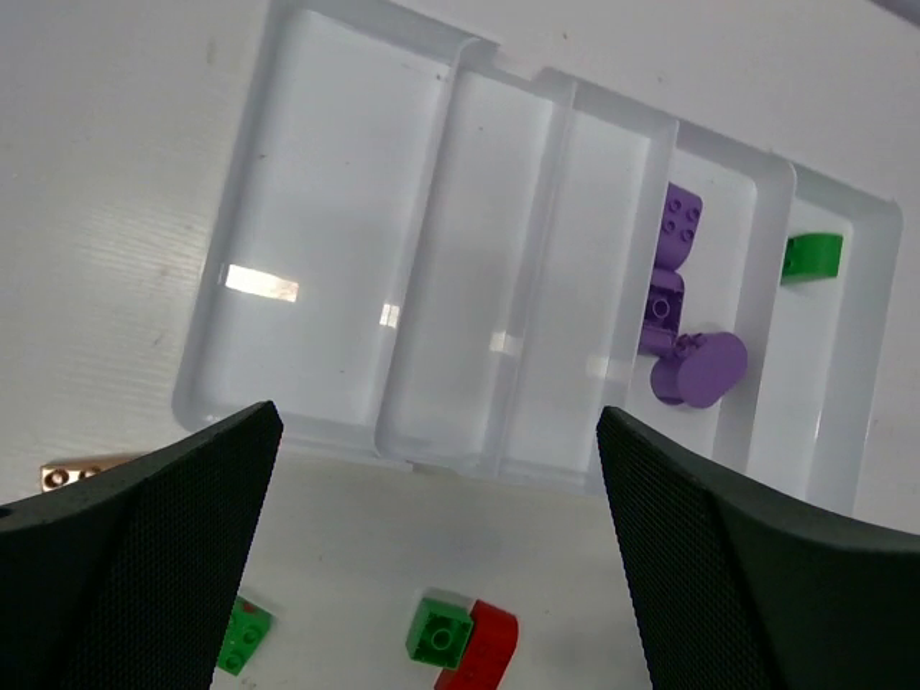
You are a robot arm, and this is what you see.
**Question:** If someone looked at this image through the back of the sheet, on which side of the purple brick at pixel x=682, y=214 would they see the small green block at pixel x=442, y=626, left or right?
**Answer:** right

**Question:** If the small green block at pixel x=442, y=626 and the purple brick at pixel x=682, y=214 exchange spots in this image, where does the small green block at pixel x=442, y=626 sit relative to the purple brick at pixel x=682, y=214, right or left?
**Answer:** right

